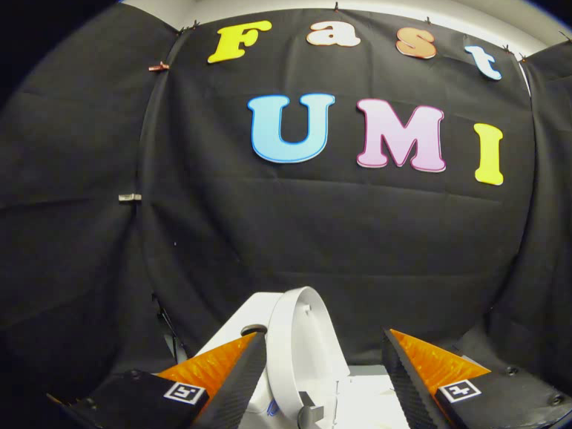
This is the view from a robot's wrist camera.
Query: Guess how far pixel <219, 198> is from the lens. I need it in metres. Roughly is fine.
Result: 0.89 metres
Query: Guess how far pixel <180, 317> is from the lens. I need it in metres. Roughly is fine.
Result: 0.99 metres
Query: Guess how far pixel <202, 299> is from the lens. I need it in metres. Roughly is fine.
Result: 1.00 metres
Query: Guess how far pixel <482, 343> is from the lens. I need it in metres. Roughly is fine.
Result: 0.78 metres
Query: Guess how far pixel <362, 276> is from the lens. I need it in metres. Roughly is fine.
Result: 0.85 metres
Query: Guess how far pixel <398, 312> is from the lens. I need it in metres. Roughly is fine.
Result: 0.85 metres
